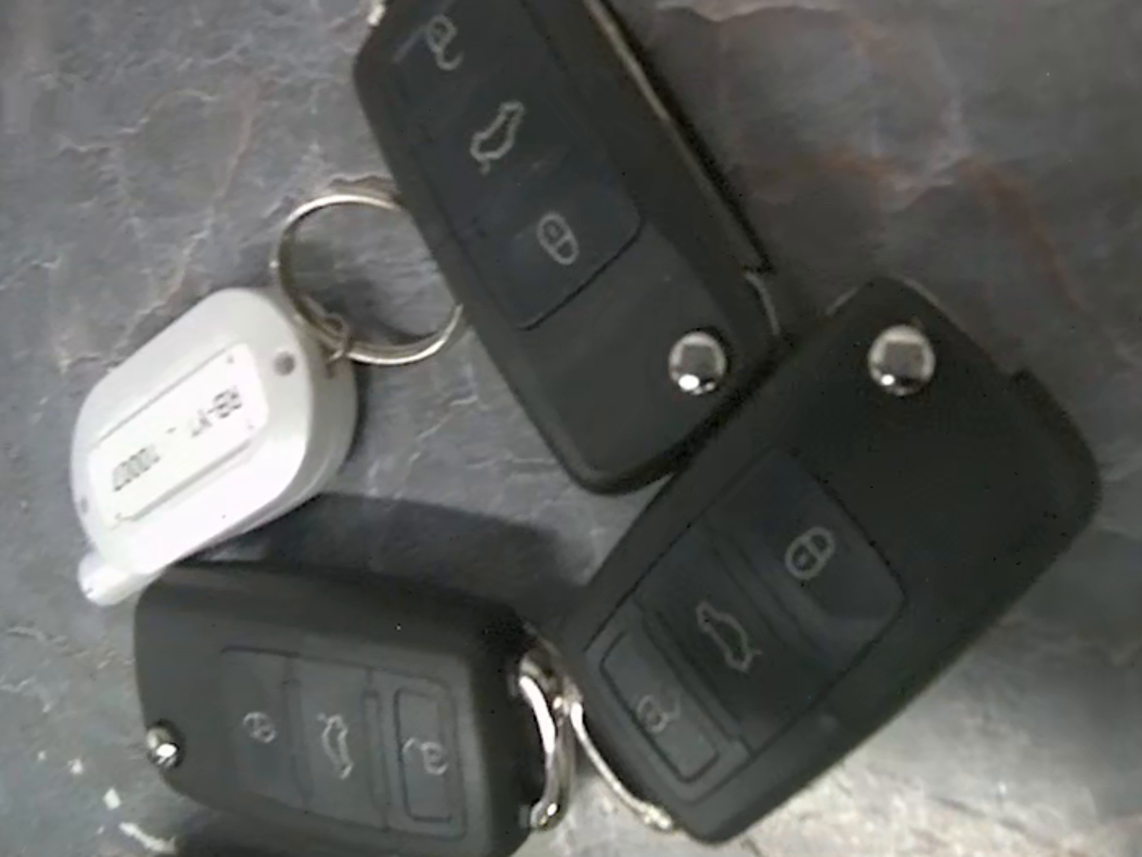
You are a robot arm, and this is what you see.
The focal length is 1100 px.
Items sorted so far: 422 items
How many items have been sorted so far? So far, 422 items have been sorted.
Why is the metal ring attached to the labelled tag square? It isn't square; it's round.
From this photo, how wide is the white tag at (216, 449), in mm? Leave out the unit. 30
depth of the white tag at (216, 449)
I need it in mm. Leave out the unit. 155
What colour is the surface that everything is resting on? The surface is mostly grey.
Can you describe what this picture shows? Three black car key fobs and a white labelled tag on a metal ring lie on a grey stone-like surface.
